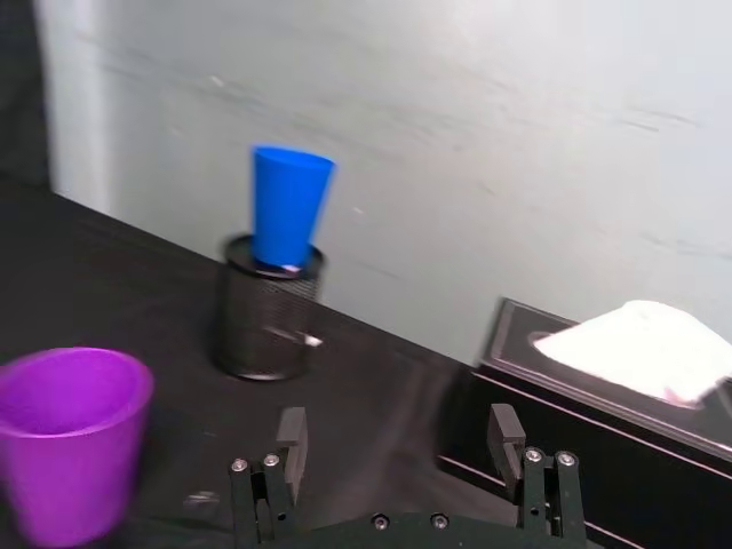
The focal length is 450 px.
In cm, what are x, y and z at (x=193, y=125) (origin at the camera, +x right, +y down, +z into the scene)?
(-32.8, -28.8, 85.9)

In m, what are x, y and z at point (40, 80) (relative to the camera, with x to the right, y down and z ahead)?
(-0.576, -0.346, 0.793)

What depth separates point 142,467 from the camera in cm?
26.8

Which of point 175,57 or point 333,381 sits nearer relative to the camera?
point 333,381

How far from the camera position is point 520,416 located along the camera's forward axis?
0.932 feet

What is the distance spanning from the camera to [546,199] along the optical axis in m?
0.632

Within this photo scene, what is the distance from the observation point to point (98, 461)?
194 millimetres

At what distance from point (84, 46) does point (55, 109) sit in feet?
0.572

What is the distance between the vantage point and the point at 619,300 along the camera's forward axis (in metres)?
0.630

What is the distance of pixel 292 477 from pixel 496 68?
24.43 inches

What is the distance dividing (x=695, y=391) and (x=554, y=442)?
10.0 cm

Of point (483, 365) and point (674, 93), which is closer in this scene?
point (483, 365)

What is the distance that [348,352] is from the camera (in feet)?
1.420

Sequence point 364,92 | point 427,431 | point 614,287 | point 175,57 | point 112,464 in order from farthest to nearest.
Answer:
point 175,57 → point 364,92 → point 614,287 → point 427,431 → point 112,464

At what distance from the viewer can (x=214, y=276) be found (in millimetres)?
517

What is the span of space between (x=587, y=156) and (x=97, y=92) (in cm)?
95.6

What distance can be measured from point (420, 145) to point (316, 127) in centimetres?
18.4

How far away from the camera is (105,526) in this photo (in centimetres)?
22.3

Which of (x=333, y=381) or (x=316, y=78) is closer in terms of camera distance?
(x=333, y=381)

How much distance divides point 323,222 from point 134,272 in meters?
0.369

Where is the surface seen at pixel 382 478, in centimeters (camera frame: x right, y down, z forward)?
(1.2, 13.6, 30.0)

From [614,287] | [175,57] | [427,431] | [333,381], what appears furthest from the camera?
[175,57]

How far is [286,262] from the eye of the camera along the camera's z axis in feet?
1.142
